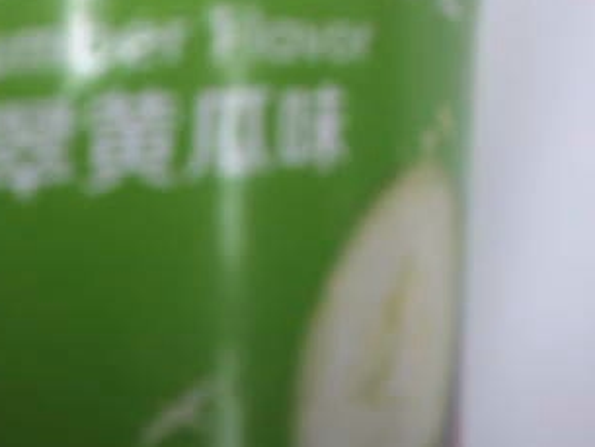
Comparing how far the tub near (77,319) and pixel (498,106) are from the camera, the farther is pixel (498,106).
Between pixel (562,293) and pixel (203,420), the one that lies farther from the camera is pixel (562,293).
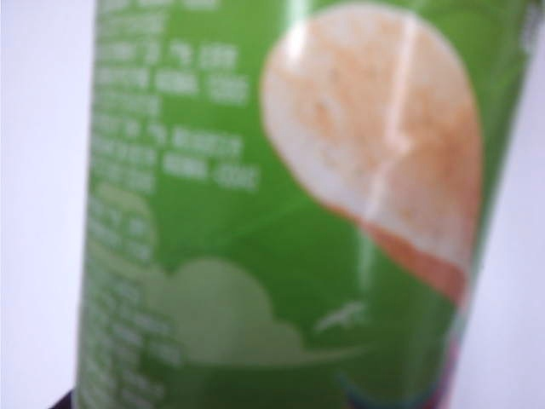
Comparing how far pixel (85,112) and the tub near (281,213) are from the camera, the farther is pixel (85,112).
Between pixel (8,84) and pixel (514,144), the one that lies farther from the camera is pixel (8,84).
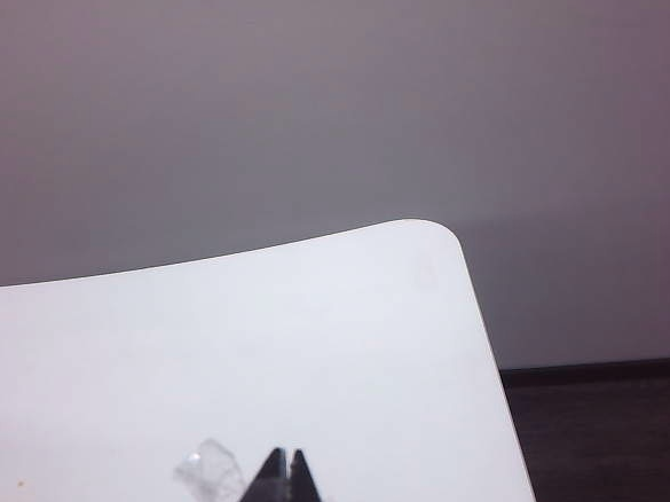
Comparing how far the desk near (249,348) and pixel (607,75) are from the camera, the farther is pixel (607,75).
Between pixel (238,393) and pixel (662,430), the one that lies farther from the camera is pixel (662,430).
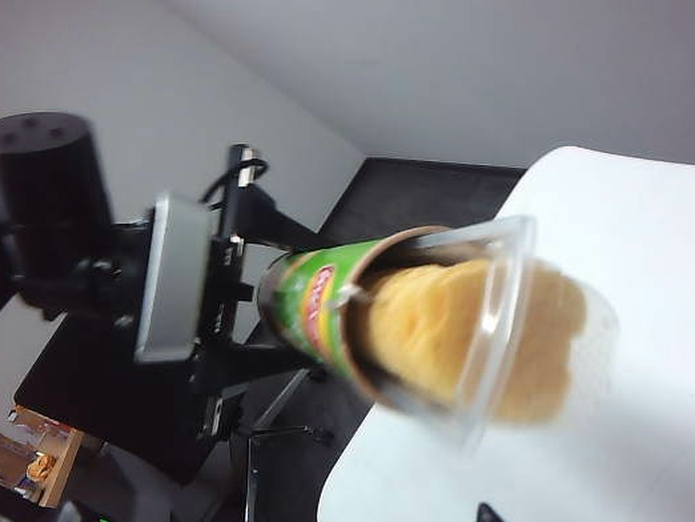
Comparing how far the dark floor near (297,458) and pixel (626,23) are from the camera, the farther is the dark floor near (297,458).
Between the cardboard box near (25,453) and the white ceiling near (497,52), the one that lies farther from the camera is the cardboard box.
